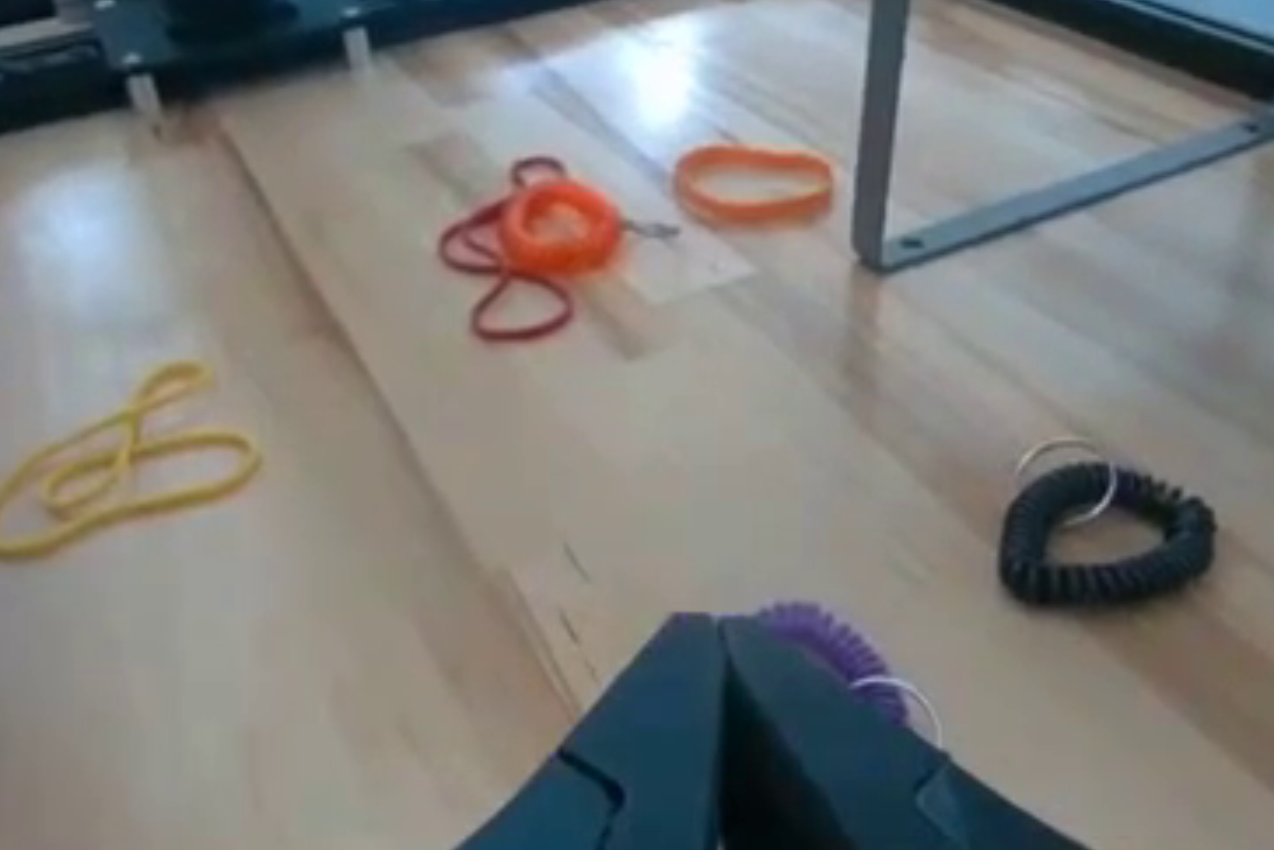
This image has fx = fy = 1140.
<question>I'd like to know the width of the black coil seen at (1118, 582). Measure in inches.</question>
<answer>About 1.9 in.</answer>
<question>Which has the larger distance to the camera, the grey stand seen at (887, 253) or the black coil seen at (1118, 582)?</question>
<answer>The grey stand.</answer>
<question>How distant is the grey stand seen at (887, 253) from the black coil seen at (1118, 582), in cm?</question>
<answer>About 16.5 cm.</answer>
